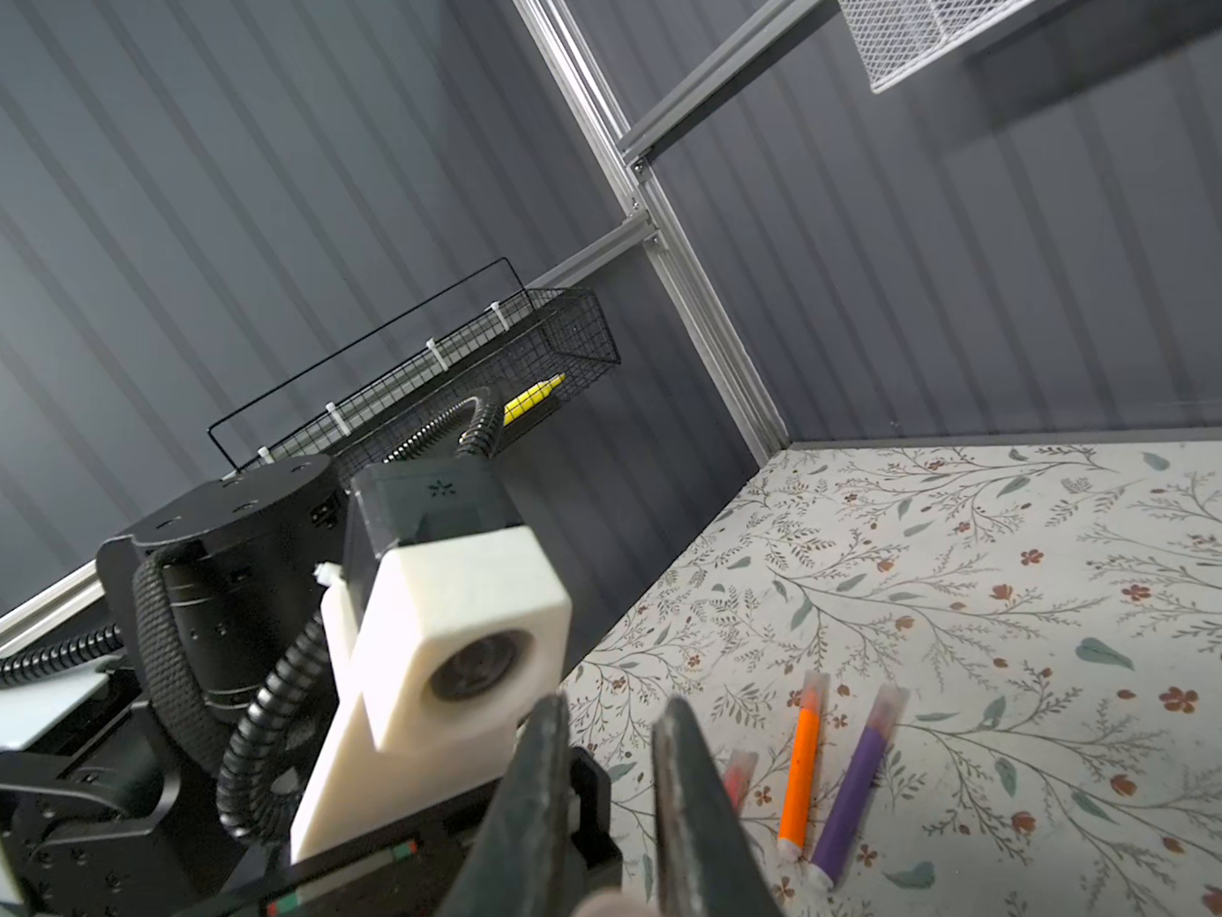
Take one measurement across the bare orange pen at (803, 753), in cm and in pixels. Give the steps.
Physical size ≈ 13.0 cm
Edges: (787, 861), (816, 671)
Size in pixels = √((816 - 787)² + (861 - 671)²) = 192 px
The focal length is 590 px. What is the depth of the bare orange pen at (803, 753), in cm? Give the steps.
Depth = focal length · physical size / size in pixels = 590 · 13.0 / 192 = 39.9 cm
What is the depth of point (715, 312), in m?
0.880
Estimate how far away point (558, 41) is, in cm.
80.1
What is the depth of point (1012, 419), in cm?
63.4
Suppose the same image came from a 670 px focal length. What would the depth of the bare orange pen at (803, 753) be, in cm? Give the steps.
Depth = focal length · physical size / size in pixels = 670 · 13.0 / 192 = 45.4 cm
